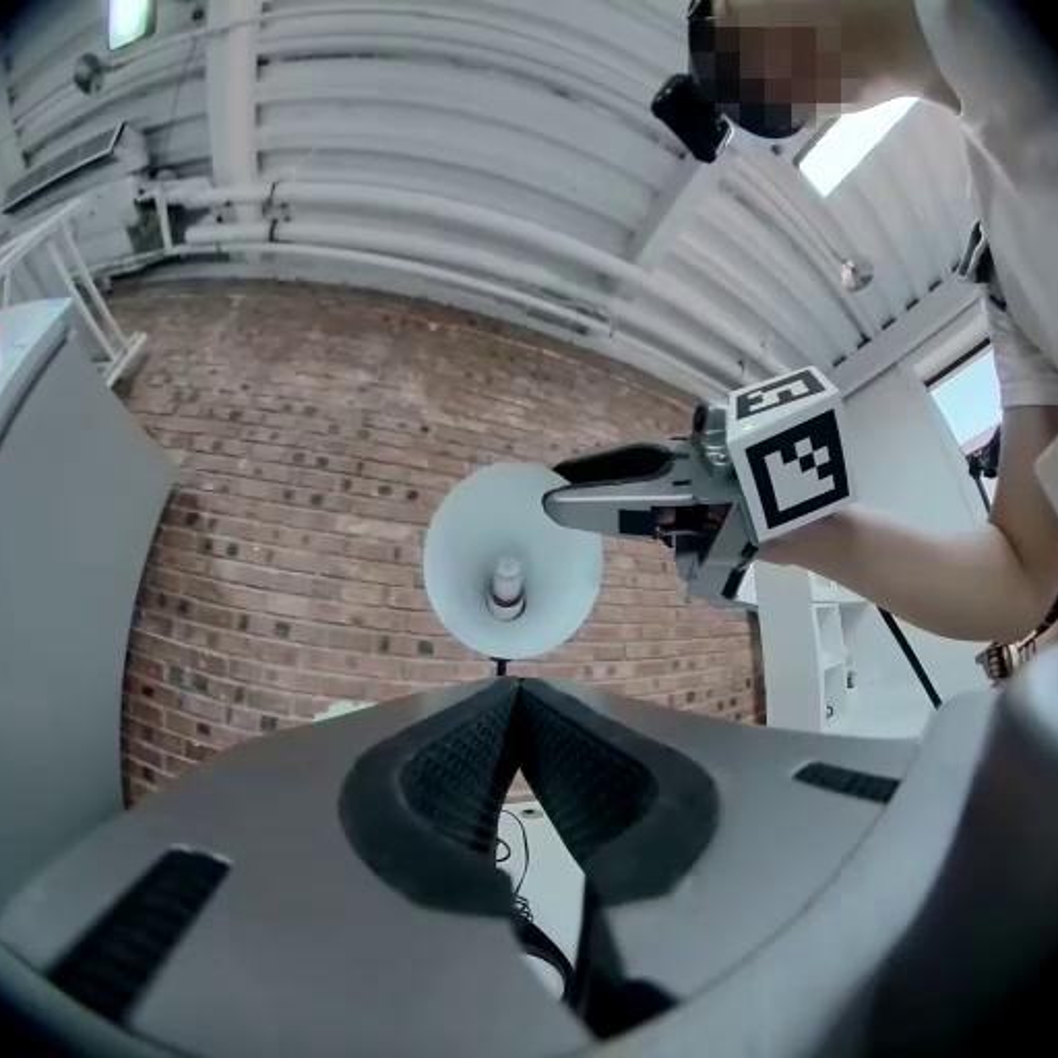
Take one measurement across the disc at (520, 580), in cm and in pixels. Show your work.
True span ≈ 14.9 cm
Edge pixels: (463, 482), (558, 644)
Span in the image = √((558 - 463)² + (644 - 482)²) = 188 px
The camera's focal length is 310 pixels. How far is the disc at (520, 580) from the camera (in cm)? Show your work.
Distance = focal length × true span / span in the image = 310 × 14.9 / 188 = 24.6 cm
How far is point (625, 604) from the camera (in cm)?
97.5
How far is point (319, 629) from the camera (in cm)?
66.9
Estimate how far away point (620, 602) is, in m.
0.973
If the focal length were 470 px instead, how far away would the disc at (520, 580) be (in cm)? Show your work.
Distance = focal length × true span / span in the image = 470 × 14.9 / 188 = 37.2 cm
